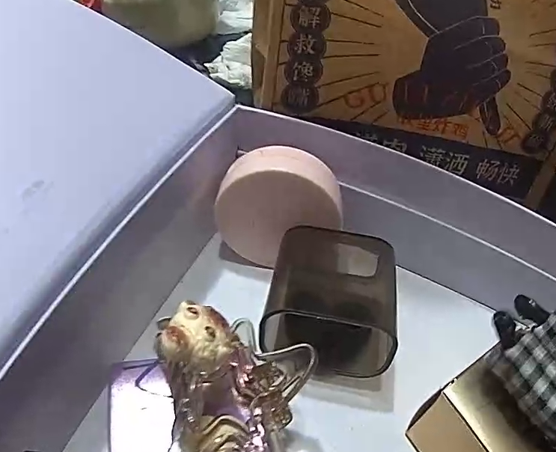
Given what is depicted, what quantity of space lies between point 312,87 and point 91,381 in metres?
0.139

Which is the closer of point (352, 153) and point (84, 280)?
point (84, 280)

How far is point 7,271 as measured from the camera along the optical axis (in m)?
0.107

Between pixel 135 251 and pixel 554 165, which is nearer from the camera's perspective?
pixel 135 251

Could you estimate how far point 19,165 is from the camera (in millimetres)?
124

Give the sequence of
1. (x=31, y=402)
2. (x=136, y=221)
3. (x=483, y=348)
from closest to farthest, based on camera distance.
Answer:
(x=31, y=402)
(x=136, y=221)
(x=483, y=348)

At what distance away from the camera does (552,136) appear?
189 mm

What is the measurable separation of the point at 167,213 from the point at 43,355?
2.58 inches

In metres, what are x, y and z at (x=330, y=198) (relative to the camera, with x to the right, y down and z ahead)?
(0.019, -0.010, 0.167)

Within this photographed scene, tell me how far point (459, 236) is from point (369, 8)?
0.095m

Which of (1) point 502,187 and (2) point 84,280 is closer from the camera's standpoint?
(2) point 84,280

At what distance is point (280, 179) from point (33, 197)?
0.274ft

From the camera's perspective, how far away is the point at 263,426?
11.4 centimetres

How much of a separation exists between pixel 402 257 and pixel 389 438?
80mm

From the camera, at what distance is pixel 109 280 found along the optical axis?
13.3 centimetres

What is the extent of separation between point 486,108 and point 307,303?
0.397ft

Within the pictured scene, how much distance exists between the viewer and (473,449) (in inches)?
4.51

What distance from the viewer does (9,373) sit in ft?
0.318

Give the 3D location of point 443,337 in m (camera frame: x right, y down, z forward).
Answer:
(0.069, 0.043, 0.178)

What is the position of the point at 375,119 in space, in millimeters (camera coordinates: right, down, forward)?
(42, -47, 191)

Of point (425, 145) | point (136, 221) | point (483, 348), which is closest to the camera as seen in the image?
point (136, 221)

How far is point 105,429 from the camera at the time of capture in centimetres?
13.7

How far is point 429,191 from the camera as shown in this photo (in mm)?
174
